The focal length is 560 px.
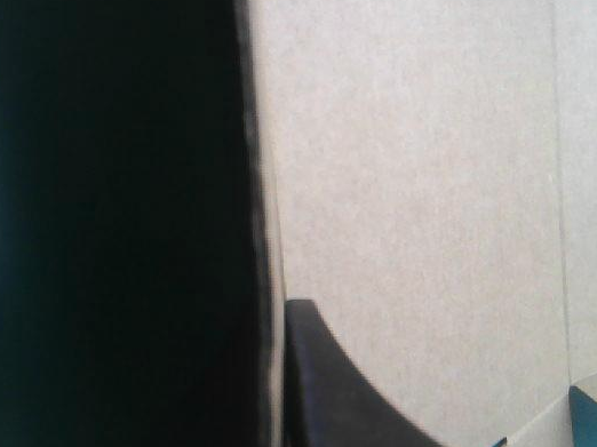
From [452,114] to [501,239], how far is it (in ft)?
0.208

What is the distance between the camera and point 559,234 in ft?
0.913

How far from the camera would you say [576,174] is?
0.281m

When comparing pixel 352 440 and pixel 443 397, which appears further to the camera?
pixel 443 397

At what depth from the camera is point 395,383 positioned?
217 millimetres

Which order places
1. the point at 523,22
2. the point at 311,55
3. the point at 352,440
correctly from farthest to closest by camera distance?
the point at 523,22 > the point at 311,55 > the point at 352,440

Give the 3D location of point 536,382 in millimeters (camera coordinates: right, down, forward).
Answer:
(112, 75, 280)

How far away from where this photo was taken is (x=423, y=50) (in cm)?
20.6

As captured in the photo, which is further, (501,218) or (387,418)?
(501,218)

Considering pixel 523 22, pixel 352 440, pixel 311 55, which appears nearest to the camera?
pixel 352 440

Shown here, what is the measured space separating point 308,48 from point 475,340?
14.4 centimetres

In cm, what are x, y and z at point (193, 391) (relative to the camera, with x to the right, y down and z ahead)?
(-1.5, 2.5, 8.4)

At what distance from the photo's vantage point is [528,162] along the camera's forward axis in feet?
0.839

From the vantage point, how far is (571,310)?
29.2 cm

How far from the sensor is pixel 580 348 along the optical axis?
11.89 inches

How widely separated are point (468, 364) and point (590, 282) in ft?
0.333

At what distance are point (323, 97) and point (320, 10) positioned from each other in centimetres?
2.7

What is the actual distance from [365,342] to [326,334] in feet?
0.354

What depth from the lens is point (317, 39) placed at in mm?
176

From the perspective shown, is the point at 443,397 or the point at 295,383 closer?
the point at 295,383

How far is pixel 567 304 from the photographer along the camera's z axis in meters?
0.289

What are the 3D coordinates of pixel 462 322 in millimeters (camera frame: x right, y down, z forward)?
(67, 41, 239)

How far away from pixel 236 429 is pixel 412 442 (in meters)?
0.022
